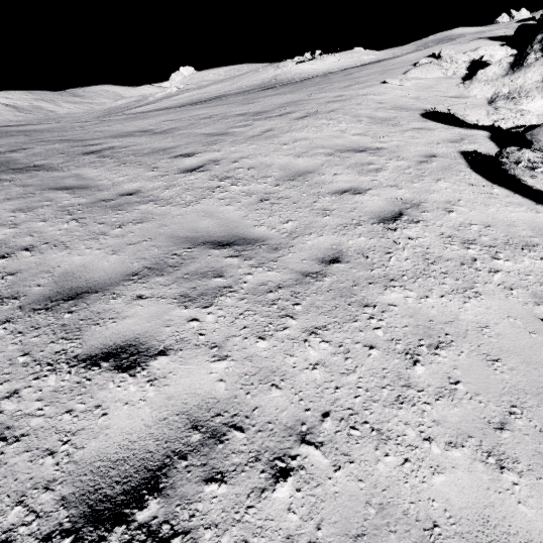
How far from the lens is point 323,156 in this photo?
6477 mm

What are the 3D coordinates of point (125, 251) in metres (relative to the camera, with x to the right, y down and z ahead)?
(-1.79, -0.25, 4.07)

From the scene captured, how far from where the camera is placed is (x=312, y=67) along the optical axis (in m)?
41.4

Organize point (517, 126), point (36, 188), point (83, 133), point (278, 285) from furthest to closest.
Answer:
point (83, 133) > point (517, 126) > point (36, 188) > point (278, 285)

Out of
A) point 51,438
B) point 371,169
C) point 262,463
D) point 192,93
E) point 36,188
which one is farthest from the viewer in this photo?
point 192,93

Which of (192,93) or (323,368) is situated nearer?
(323,368)

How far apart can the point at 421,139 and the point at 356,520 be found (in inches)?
294

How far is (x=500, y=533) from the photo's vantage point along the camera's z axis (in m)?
1.66

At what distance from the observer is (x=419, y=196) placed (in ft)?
16.0

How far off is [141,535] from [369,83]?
556 inches

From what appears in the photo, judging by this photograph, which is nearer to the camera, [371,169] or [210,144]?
[371,169]

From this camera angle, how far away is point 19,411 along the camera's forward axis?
7.50 ft

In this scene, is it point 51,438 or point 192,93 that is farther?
point 192,93

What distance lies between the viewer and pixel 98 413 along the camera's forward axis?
2.25 meters

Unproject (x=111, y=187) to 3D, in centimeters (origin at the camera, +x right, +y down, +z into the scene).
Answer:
(-306, -164, 632)

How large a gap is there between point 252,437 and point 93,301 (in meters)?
2.14

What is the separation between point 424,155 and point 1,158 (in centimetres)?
1097

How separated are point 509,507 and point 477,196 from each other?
440 centimetres

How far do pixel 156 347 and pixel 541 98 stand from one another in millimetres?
11890

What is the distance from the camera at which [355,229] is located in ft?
13.9

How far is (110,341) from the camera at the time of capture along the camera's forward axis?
278 cm

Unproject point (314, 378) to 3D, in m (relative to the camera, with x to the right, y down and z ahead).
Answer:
(0.32, 0.79, 2.40)

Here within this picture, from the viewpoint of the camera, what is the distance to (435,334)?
2.74 meters
